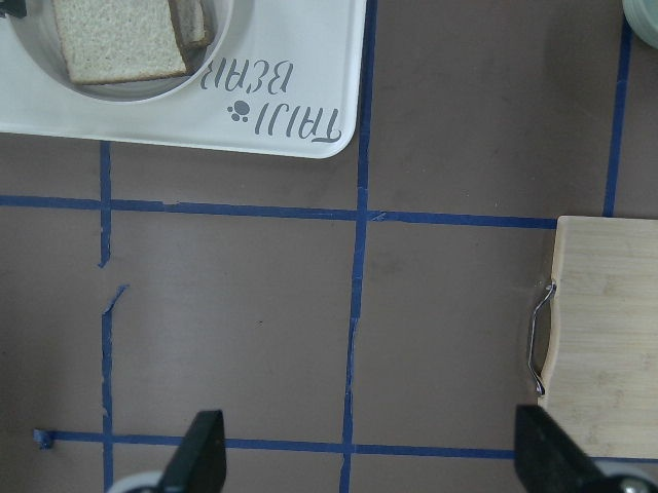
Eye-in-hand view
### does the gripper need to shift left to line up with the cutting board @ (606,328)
no

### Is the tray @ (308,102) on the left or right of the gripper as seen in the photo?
Left.

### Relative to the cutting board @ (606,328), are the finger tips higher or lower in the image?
In the image, the finger tips appear lower than the cutting board @ (606,328).

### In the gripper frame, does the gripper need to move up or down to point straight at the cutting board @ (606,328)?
Down.

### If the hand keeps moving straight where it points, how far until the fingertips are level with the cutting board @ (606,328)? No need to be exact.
Approx. 12 inches.

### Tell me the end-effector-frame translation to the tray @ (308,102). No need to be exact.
Left by 1 inch / up by 6 inches / forward by 12 inches.

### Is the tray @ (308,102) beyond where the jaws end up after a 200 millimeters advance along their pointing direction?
yes

